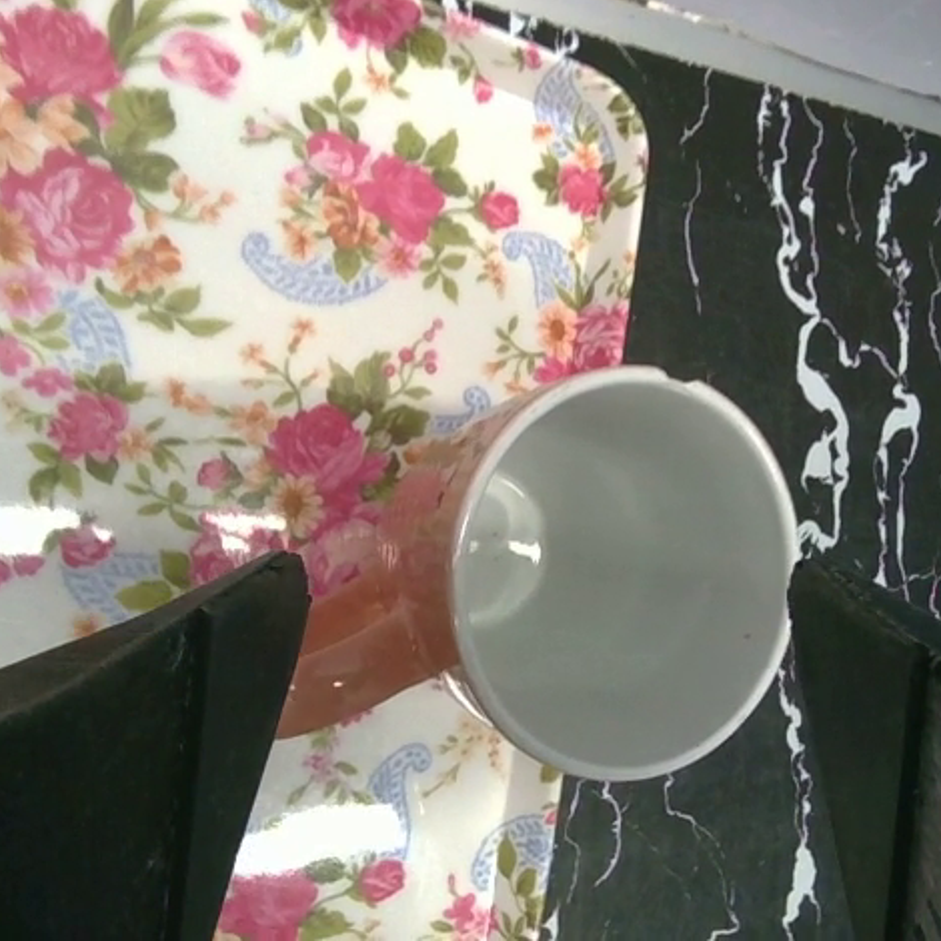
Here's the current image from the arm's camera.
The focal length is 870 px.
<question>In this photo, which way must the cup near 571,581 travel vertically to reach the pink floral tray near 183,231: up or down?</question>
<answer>Up.</answer>
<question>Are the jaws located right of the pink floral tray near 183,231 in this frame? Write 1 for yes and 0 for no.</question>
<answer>1</answer>
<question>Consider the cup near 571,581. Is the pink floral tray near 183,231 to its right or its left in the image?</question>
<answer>Left.</answer>
